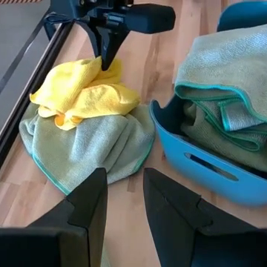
Query: Forward distance along the gripper's pointing direction, fingertips to the pale green towel at (87,141), in cm?
Result: 25.7 centimeters
Query: Looking at the image, how far left or right of the fingertips is the pale green towel at (87,141), in cm?
Result: Left 3.6 centimeters
